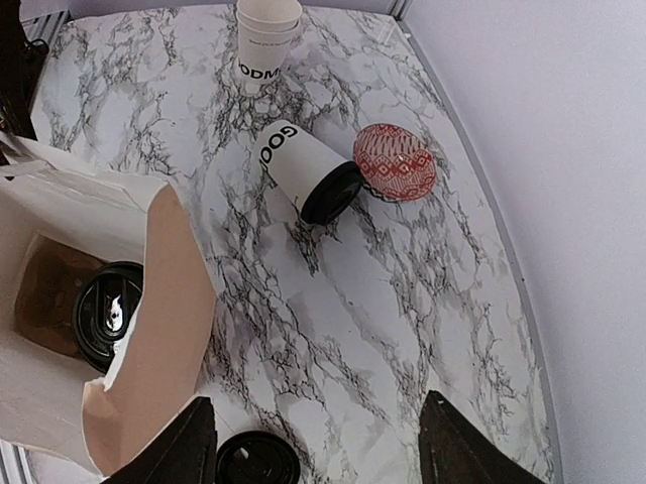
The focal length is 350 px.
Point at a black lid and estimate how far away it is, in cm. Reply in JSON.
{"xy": [339, 187], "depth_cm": 36.6}
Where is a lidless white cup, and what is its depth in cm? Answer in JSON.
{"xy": [263, 50], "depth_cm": 42.3}
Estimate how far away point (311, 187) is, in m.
0.36
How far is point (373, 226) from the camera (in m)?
0.45
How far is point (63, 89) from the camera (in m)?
0.41
